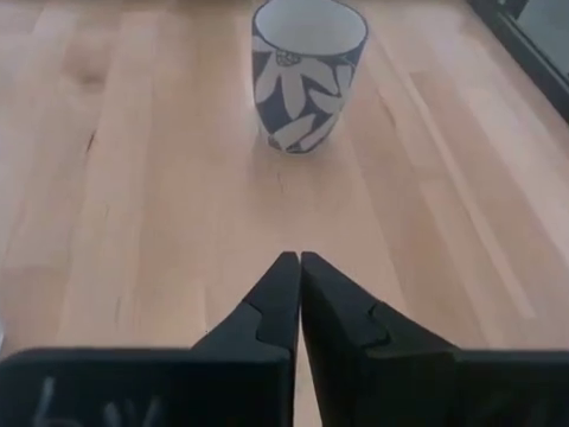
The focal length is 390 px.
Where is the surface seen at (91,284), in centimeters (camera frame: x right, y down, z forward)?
(-13.4, 4.9, 25.8)

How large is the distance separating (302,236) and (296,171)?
67 mm

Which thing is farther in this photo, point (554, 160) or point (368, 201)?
point (554, 160)

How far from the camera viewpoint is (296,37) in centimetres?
30.9

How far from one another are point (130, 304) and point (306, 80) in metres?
0.197

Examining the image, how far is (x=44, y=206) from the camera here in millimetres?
289

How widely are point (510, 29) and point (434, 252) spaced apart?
0.373m

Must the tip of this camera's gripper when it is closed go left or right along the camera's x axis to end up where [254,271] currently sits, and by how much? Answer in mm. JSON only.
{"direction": "left", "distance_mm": 27}

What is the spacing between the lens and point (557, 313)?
0.285 m

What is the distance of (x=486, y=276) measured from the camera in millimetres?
297

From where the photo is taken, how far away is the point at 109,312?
24.8 centimetres

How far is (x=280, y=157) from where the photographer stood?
347 millimetres

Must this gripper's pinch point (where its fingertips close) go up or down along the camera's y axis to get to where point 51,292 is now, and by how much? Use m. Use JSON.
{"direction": "down", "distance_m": 0.035}

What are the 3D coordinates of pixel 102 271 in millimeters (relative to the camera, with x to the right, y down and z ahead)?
(-129, 41, 264)

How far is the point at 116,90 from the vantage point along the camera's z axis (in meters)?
0.377

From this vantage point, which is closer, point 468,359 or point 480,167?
point 468,359

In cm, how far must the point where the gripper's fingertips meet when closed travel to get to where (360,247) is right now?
19.8

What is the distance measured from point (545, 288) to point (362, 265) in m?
0.140

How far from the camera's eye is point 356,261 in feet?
0.957

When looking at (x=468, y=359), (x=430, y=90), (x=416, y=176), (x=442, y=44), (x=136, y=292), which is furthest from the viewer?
(x=442, y=44)

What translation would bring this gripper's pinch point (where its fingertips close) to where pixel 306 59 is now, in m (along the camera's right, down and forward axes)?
(0.010, -0.122, 0.150)

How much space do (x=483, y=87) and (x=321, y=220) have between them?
27.9cm

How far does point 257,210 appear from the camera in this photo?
310 millimetres

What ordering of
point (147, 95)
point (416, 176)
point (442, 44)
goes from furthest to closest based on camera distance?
point (442, 44), point (147, 95), point (416, 176)

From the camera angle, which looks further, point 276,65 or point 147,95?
point 147,95

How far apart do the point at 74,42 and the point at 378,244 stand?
0.398 metres

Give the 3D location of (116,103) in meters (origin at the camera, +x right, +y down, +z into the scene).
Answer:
(-0.165, -0.108, 0.366)
